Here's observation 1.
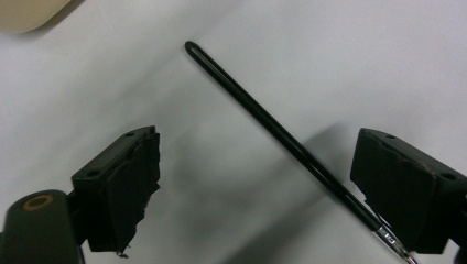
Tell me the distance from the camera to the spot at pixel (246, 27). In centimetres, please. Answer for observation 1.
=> 10.3 centimeters.
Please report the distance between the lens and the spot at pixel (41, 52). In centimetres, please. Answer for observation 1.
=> Roughly 10.8 centimeters from the viewpoint.
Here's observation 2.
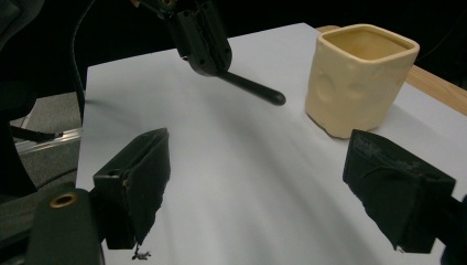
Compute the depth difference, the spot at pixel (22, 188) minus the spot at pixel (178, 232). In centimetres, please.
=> Around 21.7 centimeters deeper.
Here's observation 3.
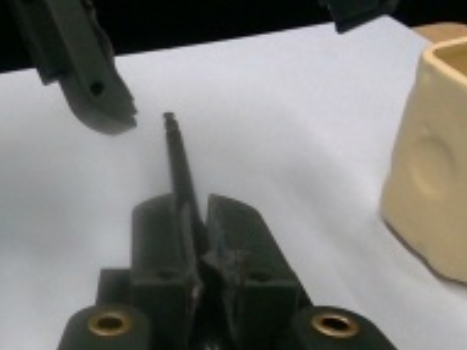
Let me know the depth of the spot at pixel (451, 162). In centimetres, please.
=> 28.5 centimeters.
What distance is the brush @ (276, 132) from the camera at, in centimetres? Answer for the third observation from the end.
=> That's 10.3 centimeters.
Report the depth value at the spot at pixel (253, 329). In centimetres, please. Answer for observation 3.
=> 7.5 centimeters, roughly.
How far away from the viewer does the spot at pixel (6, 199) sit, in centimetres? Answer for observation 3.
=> That's 36.0 centimeters.
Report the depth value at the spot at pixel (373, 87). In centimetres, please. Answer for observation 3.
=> 49.8 centimeters, roughly.
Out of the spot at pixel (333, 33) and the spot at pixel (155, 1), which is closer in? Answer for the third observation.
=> The spot at pixel (333, 33) is nearer.
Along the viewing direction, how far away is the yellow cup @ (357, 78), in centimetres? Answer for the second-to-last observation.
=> Roughly 23.4 centimeters from the viewpoint.
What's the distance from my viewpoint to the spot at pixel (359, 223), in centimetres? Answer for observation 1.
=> Somewhere near 10.3 centimeters.
